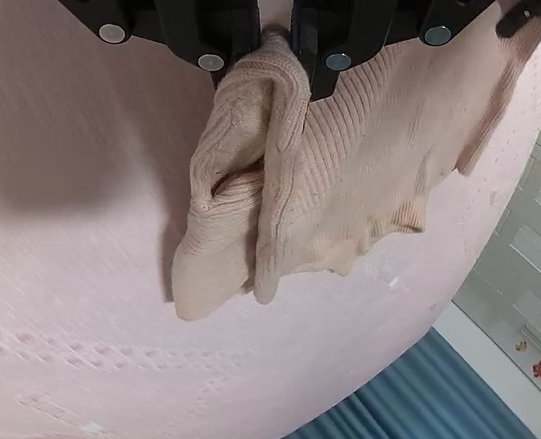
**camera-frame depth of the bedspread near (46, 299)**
roughly 178 mm

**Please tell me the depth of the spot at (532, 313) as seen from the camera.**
roughly 1539 mm

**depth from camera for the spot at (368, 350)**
roughly 819 mm

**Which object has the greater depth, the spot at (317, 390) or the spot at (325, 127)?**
the spot at (317, 390)

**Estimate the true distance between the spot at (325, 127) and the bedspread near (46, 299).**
roughly 210 mm

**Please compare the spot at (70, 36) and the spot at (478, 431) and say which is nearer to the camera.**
the spot at (70, 36)

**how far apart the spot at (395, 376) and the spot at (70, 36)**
roughly 2307 mm

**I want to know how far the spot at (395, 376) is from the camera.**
roughly 1873 mm

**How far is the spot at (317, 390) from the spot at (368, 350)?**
roughly 182 mm

